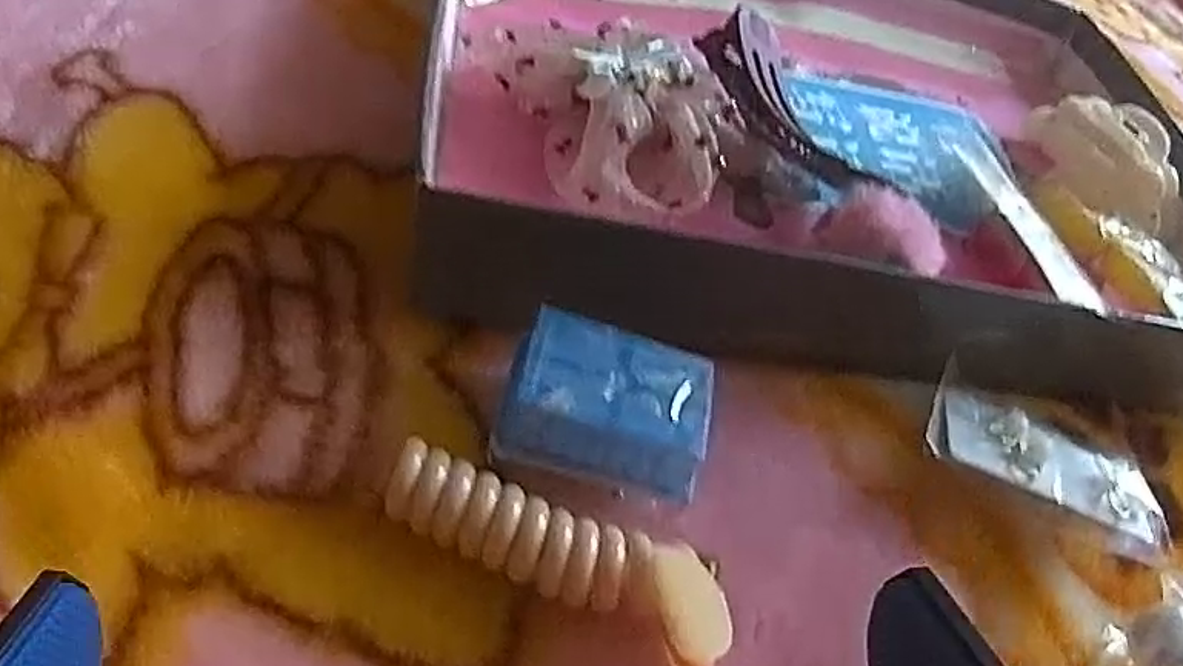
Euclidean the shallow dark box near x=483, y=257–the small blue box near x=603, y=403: 5 cm.
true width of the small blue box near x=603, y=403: 4 cm.
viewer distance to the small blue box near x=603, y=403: 19 cm.
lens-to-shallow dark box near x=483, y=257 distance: 22 cm.
